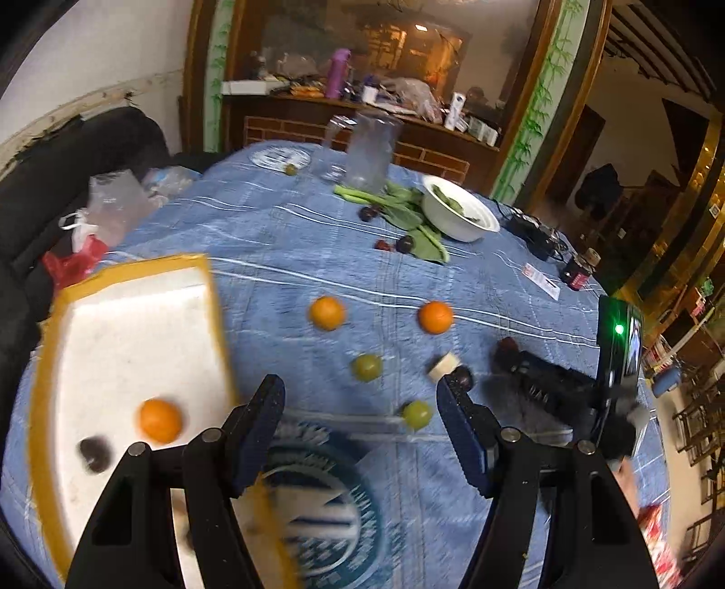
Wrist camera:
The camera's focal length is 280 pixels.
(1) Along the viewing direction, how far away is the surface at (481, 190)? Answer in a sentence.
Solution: The camera is separated from the surface at (481, 190) by 107.0 cm.
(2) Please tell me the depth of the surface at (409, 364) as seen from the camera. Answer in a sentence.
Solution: The distance between the lens and the surface at (409, 364) is 25.5 cm.
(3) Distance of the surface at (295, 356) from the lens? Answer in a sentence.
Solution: In this image, the depth of the surface at (295, 356) is roughly 23.5 cm.
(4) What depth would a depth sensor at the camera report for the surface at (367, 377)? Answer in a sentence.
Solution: The estimated depth of the surface at (367, 377) from the camera is 22.5 cm.
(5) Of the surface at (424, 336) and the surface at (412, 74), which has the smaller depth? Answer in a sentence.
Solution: Comparing the surface at (424, 336) and the surface at (412, 74), the smaller distance from the camera belongs to the surface at (424, 336).
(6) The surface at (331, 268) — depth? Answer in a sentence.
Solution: The surface at (331, 268) appears at a camera distance of 31.1 cm.
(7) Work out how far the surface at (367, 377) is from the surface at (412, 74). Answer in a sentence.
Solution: The 3D distance between the surface at (367, 377) and the surface at (412, 74) comes to 122.7 cm.
